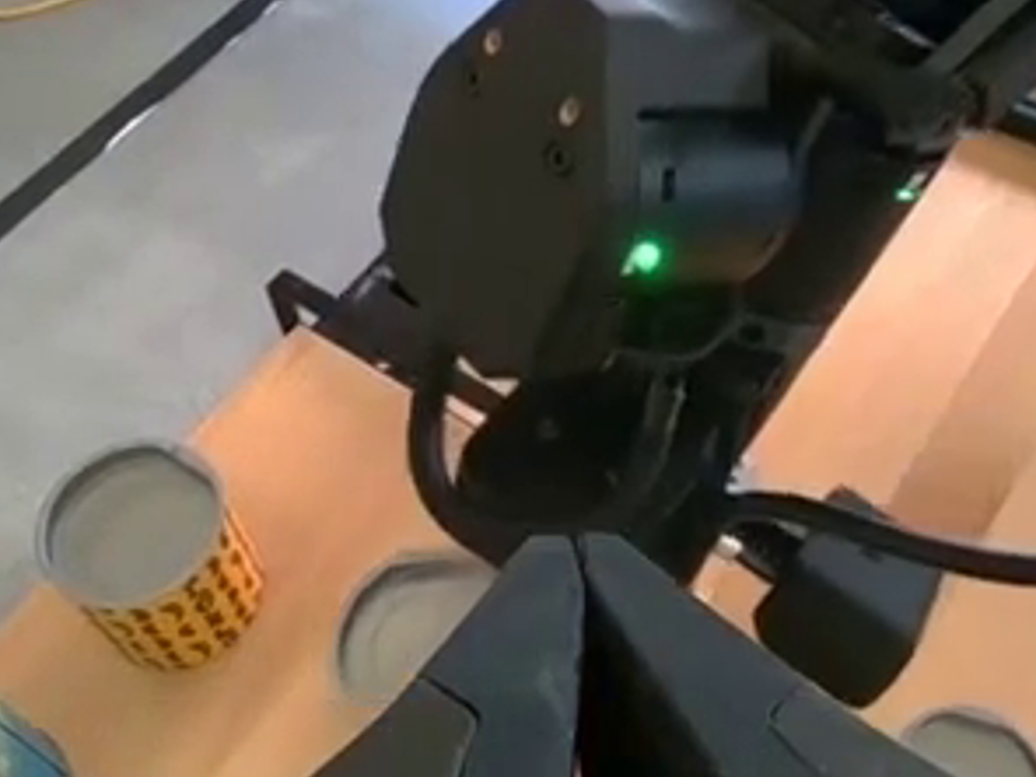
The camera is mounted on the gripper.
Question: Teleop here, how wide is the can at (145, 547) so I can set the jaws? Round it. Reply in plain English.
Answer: Measured across, the can at (145, 547) comes to 0.08 m.

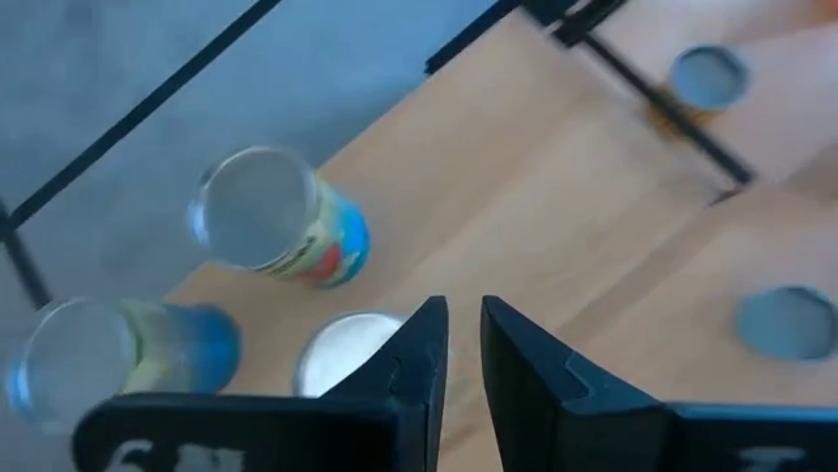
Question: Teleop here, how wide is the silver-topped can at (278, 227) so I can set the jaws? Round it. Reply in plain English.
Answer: Measured across, the silver-topped can at (278, 227) comes to 0.06 m.

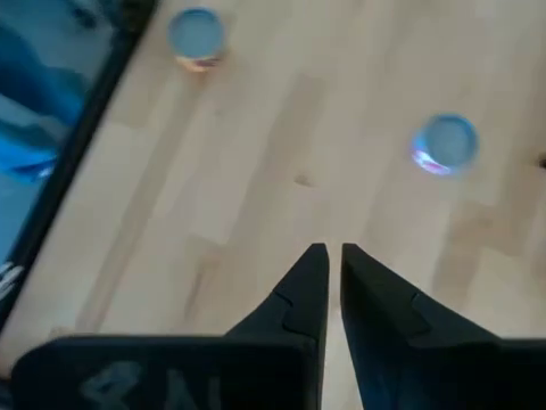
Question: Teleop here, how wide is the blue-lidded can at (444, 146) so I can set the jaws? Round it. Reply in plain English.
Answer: Measured across, the blue-lidded can at (444, 146) comes to 0.07 m.

